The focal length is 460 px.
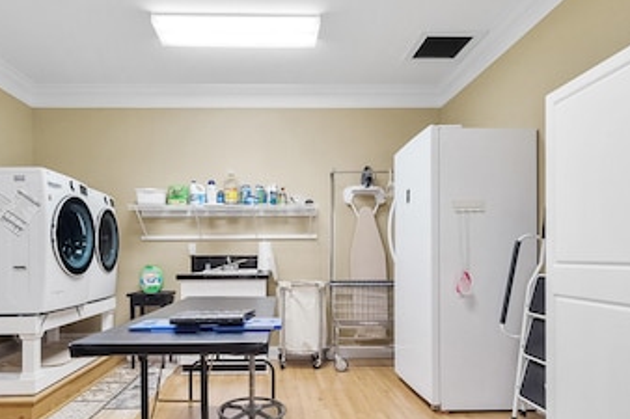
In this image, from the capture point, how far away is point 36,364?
9.43ft

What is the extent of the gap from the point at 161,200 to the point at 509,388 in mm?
3501

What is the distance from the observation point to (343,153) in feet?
16.6

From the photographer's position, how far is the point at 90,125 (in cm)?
483

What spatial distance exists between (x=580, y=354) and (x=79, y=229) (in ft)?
11.5

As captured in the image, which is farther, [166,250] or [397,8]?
[166,250]

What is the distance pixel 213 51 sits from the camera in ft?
13.4

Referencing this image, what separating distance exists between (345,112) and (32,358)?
3.71 metres

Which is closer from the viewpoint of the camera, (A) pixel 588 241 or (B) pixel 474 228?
(A) pixel 588 241

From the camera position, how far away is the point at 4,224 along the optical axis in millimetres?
2896

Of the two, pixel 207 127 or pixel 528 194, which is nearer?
pixel 528 194

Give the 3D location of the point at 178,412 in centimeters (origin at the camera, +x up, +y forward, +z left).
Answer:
(-141, 300, 95)

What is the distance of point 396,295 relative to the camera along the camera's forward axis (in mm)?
4008

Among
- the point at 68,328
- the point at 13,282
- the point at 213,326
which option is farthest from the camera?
the point at 68,328

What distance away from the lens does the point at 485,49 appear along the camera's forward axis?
4.11 meters

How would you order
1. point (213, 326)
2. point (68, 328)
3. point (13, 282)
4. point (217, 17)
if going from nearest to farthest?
point (213, 326) → point (13, 282) → point (217, 17) → point (68, 328)

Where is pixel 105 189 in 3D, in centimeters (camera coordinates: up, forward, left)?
(20, 478, 223)

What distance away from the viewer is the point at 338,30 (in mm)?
3807

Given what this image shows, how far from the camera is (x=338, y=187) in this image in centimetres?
503

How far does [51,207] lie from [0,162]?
1.66 m

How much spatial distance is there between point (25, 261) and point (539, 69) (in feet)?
12.0

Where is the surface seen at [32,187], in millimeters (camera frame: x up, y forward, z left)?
(136, 2949, 1866)

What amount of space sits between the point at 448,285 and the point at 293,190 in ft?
7.42
